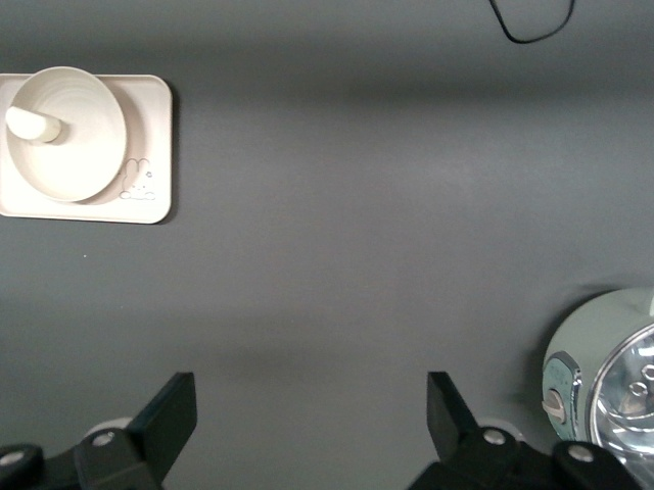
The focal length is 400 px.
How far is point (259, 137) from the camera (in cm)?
58.5
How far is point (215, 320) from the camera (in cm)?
61.9
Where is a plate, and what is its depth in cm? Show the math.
Position in the image: (72, 167)
Edge pixels: (66, 67), (66, 200)
Span in pixels = 200 - 67 = 133 px
True span ≈ 19.8 cm
Depth = focal length · true span / span in pixels = 400 · 19.8 / 133 = 59.5 cm
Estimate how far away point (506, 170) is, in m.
0.55
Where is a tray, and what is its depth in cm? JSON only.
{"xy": [137, 198], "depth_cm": 61.1}
